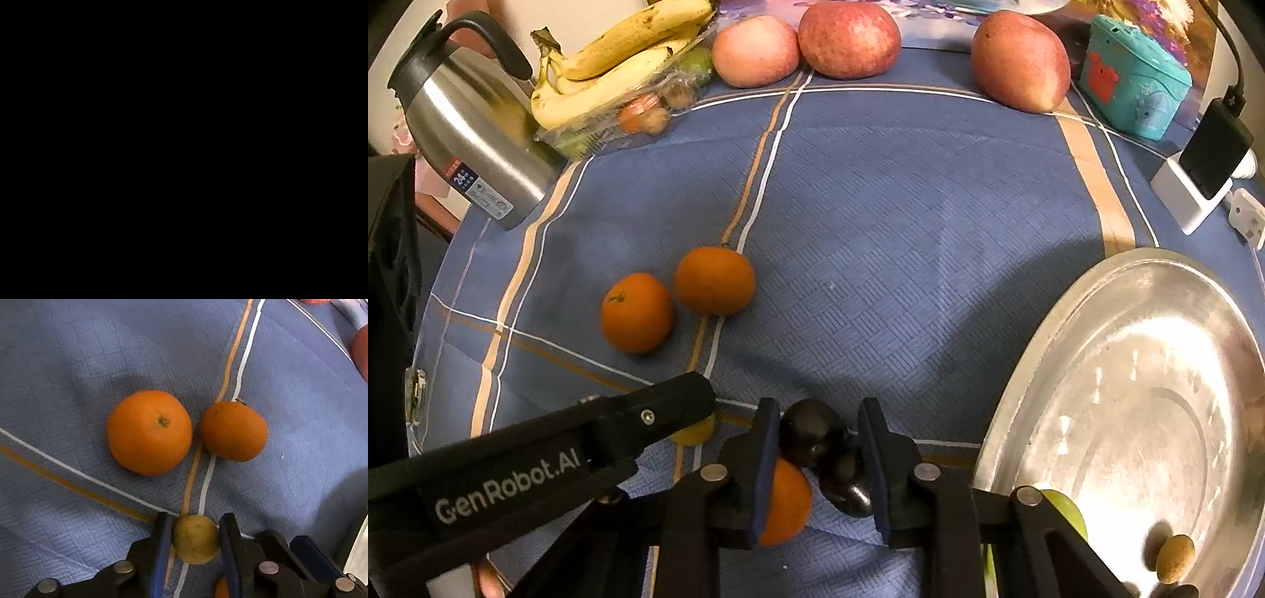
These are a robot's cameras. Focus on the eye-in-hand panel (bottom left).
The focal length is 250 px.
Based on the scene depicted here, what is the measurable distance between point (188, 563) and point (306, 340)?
0.21 metres

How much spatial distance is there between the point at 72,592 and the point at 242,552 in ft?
0.21

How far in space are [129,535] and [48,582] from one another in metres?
0.06

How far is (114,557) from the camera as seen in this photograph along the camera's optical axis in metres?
0.12

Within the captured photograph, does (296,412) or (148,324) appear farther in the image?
(296,412)

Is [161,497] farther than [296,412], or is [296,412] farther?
[296,412]

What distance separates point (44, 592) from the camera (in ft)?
0.20

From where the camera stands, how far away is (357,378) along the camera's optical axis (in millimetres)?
234

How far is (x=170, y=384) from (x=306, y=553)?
0.13 metres

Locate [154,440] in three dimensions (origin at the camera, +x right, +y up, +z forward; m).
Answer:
(-0.012, 0.003, 0.105)

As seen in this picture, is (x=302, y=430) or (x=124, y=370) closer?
(x=124, y=370)

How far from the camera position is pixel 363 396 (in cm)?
23.3

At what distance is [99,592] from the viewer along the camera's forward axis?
0.07m

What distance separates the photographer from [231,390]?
0.516 ft

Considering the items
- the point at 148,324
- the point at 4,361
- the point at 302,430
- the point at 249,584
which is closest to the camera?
the point at 249,584

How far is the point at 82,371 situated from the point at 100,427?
0.03 meters

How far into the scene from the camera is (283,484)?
16.3 centimetres

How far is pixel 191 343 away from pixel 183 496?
0.10 m

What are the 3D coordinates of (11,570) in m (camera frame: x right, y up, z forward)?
(-0.087, -0.060, 0.093)

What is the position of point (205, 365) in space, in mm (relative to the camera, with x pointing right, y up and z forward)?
(13, 53, 153)

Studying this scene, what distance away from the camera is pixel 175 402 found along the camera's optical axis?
114mm

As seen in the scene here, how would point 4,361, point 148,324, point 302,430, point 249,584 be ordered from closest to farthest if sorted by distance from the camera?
point 249,584
point 4,361
point 148,324
point 302,430

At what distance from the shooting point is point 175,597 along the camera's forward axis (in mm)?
124
